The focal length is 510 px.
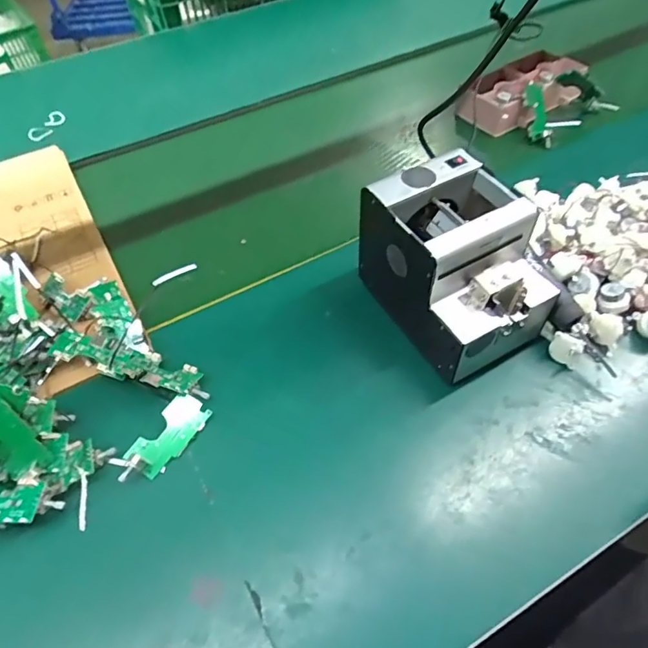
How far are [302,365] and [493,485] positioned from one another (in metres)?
0.227

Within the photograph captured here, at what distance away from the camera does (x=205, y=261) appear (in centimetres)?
69.5

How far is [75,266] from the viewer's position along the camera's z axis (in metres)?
0.675

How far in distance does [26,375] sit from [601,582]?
658mm

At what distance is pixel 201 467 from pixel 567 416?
0.368 meters

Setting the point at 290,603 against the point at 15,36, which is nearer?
the point at 290,603

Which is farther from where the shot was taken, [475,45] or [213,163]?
[213,163]

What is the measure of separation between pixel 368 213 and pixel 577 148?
48.4 cm

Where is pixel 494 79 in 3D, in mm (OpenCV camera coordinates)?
(271, -388, 809)

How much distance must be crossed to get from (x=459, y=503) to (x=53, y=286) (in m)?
0.527

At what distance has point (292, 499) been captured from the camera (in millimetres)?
474

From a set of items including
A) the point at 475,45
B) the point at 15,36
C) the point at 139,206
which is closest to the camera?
the point at 475,45

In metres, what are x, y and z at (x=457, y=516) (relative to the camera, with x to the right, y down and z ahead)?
(0.123, 0.178, 0.470)

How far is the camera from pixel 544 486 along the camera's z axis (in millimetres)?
479

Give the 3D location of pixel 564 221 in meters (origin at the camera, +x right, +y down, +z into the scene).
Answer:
(0.287, -0.122, 0.609)

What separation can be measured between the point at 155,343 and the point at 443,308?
0.318m

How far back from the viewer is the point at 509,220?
1.596 feet

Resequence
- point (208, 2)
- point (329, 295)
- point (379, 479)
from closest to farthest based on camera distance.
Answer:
point (379, 479) < point (329, 295) < point (208, 2)

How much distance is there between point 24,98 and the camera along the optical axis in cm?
124.9

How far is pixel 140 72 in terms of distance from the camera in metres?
1.309

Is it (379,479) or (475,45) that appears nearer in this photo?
(379,479)

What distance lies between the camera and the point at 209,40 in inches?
50.46

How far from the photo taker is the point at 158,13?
46.70 inches
